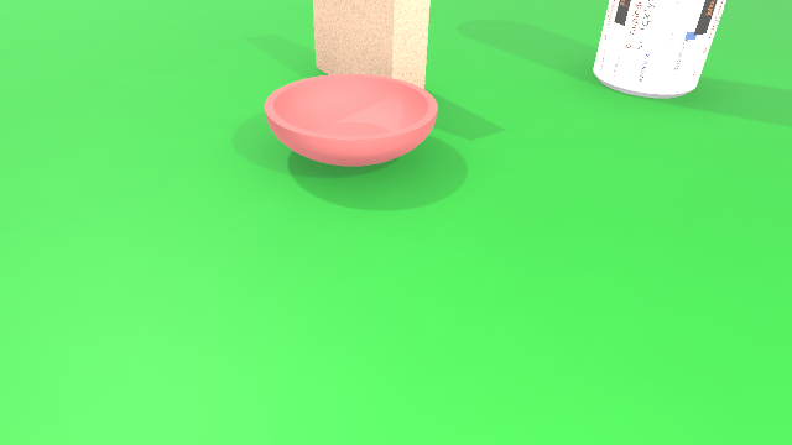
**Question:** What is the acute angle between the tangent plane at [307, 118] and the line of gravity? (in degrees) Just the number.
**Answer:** 50

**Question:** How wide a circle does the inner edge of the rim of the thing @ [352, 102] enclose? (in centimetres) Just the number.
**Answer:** 7.3

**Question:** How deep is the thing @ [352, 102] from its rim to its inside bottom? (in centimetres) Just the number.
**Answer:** 2.0

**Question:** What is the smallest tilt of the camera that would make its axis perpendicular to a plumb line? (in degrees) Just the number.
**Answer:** 34

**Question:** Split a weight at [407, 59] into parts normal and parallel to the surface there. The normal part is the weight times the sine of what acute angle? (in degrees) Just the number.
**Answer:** 0

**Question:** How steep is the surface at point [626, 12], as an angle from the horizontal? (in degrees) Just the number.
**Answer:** 90

